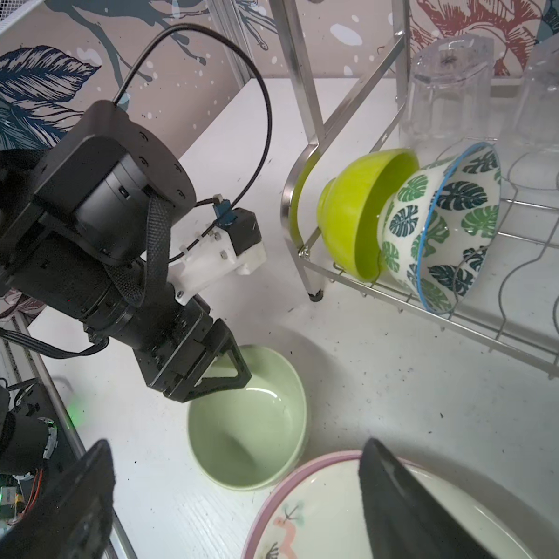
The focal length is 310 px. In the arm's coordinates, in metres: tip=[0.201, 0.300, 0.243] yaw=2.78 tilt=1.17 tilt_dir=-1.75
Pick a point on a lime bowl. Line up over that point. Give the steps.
Lime bowl: pixel (349, 203)
Where the gripper would land: (341, 506)
Error right in the picture ≈ 0.062 m
Error up in the picture ≈ 0.177 m
Picture right, in the arm's axes = (cos(yaw), sin(yaw)) = (cos(2.78), sin(2.78)) = (-0.935, 0.354)
Picture up, in the arm's axes = (-sin(yaw), cos(yaw)) = (-0.354, -0.935)
Move = error right · picture right + error up · picture up = 0.062 · (-0.935, 0.354) + 0.177 · (-0.354, -0.935) = (-0.121, -0.144) m
New position = tip + move = (0.201, 0.300) + (-0.121, -0.144) = (0.080, 0.156) m
Length of the move = √((-0.121)² + (-0.144)²) = 0.188 m
Lined up before the move (within 0.02 m)? 0.188 ≥ 0.02, so no
